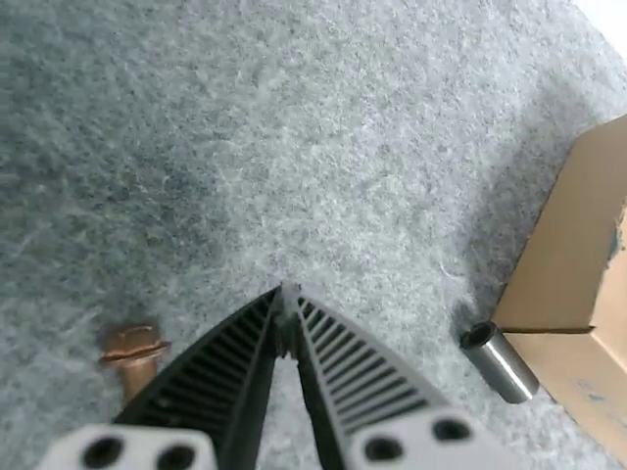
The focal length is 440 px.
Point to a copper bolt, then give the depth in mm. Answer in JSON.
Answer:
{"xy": [132, 351], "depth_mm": 129}

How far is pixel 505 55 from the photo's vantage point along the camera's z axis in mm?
260

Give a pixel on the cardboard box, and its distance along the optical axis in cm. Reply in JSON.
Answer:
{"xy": [573, 264], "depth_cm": 19.3}

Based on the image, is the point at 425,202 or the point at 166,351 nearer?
the point at 166,351

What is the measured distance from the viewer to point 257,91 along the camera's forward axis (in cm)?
18.1

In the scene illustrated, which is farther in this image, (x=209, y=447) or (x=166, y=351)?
(x=166, y=351)

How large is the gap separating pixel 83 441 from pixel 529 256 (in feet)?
0.695

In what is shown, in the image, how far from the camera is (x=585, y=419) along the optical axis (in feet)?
0.707

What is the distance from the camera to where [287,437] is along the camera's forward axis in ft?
0.516

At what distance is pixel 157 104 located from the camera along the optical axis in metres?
0.162

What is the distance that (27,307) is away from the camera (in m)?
0.131

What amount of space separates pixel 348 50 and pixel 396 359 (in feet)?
0.522

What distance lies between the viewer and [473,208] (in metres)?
0.222

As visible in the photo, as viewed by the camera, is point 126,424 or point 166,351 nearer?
point 126,424

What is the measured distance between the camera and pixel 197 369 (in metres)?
0.094

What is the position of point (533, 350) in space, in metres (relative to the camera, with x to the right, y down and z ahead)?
(0.098, 0.051, 0.197)

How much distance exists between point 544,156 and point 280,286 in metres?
0.201

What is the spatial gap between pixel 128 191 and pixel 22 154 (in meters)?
0.033

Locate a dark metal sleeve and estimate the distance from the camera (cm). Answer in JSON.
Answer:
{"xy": [500, 363], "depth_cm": 19.0}

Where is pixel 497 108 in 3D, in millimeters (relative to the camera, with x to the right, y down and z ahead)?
(103, -71, 247)
